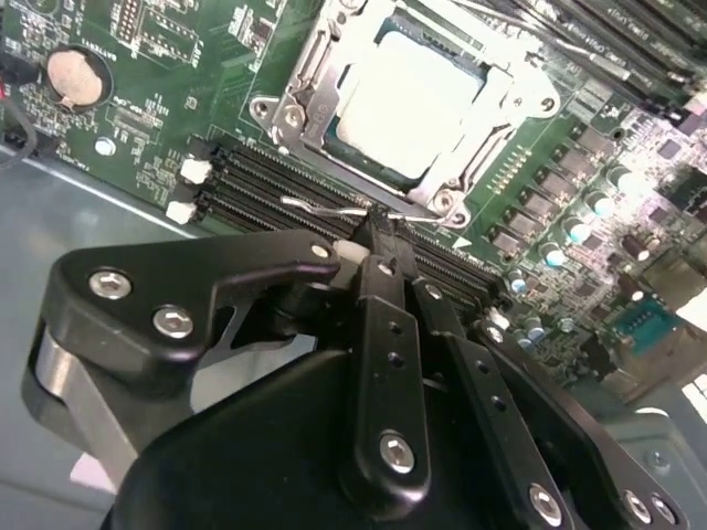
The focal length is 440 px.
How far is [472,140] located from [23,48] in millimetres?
173

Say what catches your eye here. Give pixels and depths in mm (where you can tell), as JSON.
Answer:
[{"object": "closed cpu cover", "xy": [327, 102], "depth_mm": 161}, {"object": "thin wire locking lever", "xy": [325, 210]}]

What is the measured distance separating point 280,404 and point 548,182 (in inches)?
5.83

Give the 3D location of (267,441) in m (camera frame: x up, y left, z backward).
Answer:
(-0.026, 0.012, -0.063)

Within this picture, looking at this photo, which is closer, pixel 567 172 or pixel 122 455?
pixel 122 455

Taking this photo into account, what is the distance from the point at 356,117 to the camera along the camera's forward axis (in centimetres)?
16.3

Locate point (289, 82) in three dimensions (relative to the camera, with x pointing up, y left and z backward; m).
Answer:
(0.066, 0.022, -0.160)

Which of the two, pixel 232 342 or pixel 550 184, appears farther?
pixel 550 184

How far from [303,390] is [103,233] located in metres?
0.14

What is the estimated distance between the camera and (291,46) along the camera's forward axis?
0.16 m

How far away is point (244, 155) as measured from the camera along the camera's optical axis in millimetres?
178

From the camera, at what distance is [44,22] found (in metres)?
0.16

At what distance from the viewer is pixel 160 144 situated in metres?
0.18

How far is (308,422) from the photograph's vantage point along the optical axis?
0.07 metres

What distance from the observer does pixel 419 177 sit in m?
0.18

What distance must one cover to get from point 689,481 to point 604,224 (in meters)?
0.10

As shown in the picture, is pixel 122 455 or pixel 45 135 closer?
pixel 122 455

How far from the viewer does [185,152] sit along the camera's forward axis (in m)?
0.18
